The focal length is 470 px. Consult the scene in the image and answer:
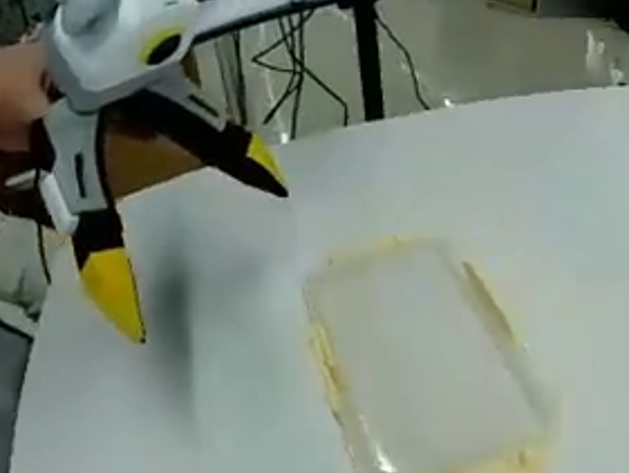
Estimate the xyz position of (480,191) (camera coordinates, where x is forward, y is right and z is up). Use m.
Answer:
(0.386, 0.140, 0.040)

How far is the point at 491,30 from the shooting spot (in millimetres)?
3387

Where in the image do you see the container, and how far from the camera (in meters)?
(421, 375), 0.252 meters

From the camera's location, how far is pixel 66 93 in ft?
0.741

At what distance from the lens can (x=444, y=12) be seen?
3.984m

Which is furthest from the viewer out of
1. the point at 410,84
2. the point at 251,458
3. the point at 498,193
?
the point at 410,84

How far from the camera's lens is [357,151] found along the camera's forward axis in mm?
482

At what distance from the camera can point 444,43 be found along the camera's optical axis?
3.143 metres

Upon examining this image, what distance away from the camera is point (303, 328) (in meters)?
0.302

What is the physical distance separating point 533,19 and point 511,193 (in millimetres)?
4174

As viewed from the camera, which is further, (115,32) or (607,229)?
(607,229)

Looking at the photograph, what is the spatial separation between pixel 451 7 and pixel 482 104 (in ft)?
14.150

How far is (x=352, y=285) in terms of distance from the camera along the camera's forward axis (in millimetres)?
323

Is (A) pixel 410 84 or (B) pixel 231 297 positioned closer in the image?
(B) pixel 231 297

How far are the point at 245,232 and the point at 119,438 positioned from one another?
0.200 meters

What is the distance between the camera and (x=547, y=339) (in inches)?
9.87

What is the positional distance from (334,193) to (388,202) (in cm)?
5.4

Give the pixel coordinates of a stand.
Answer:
[365,16]

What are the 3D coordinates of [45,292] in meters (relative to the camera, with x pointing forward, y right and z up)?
(0.410, -0.270, -0.044)
